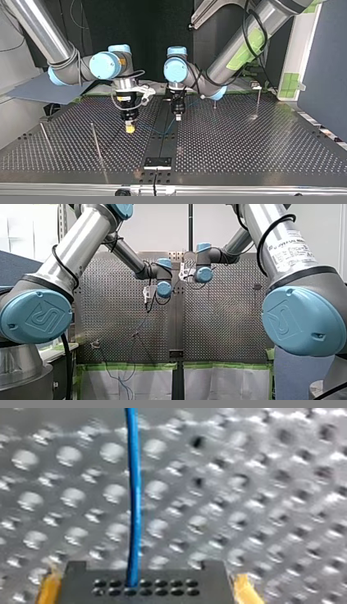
<question>Please determine how far apart point column 185, row 553 and point column 178, row 443 are. Give it in centimetres.</question>
<answer>5.6cm or so.</answer>
<question>depth of point column 70, row 533
Give it in centimetres.</question>
<answer>23.8cm, roughly.</answer>
<question>Tell me the distance from the viewpoint to point column 120, row 466. Give it in centimetres.</question>
<answer>Somewhere near 23.1cm.</answer>
<question>Estimate the camera's range to point column 302, row 568. Give it in centimetres.</question>
<answer>Around 26.3cm.</answer>
<question>From the camera's point of view, is point column 220, row 440 more than 50cm away? Reply YES or NO.</question>
<answer>NO.</answer>
<question>What's the camera's distance to point column 98, row 481 (centimetres)?</question>
<answer>Somewhere near 23.2cm.</answer>
